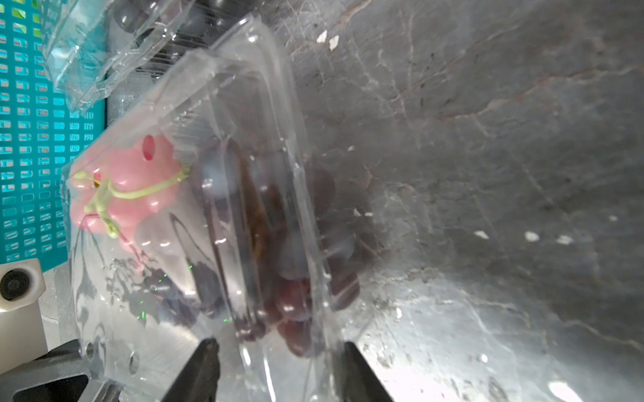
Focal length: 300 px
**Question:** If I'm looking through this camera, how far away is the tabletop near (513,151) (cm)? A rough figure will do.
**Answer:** Roughly 11 cm.

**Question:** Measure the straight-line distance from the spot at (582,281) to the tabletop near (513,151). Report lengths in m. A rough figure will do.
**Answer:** The distance is about 0.04 m.

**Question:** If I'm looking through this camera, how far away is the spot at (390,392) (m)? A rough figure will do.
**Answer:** Roughly 0.14 m.

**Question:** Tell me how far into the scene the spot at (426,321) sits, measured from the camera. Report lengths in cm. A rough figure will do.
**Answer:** Its depth is about 13 cm.

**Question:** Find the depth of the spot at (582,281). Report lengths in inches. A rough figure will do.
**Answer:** Somewhere near 4 in.

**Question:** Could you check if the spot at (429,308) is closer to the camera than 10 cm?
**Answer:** no

